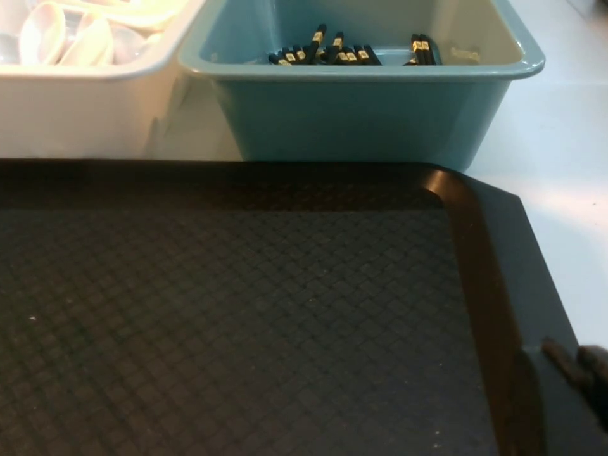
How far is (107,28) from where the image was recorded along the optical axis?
0.496m

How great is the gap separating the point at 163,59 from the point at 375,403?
0.827ft

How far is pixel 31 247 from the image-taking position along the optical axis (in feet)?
1.211

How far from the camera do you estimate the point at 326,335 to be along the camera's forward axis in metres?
0.296

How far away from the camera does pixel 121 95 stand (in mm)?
380

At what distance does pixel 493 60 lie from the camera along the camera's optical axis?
413 mm

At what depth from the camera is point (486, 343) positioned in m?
0.281

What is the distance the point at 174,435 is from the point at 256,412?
3.6 cm

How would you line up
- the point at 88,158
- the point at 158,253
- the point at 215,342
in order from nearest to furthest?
the point at 215,342 → the point at 158,253 → the point at 88,158

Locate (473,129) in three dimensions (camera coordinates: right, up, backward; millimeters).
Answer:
(115, 67, -383)

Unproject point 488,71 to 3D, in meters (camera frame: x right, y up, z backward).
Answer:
(0.110, 0.094, -0.338)

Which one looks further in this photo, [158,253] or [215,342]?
[158,253]

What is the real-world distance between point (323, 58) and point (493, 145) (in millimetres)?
196

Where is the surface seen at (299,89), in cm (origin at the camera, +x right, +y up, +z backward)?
(-0.2, 8.6, -36.2)

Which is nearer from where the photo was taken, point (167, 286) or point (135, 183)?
point (167, 286)

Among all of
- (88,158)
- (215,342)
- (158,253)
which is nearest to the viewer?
(215,342)

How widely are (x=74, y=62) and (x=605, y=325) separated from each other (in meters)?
0.423

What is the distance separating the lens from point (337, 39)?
59.3 centimetres

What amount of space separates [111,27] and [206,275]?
28.5cm

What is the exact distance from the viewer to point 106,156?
1.409ft

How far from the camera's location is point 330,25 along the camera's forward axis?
59.6 cm

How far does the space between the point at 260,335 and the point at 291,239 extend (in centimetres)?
8.0
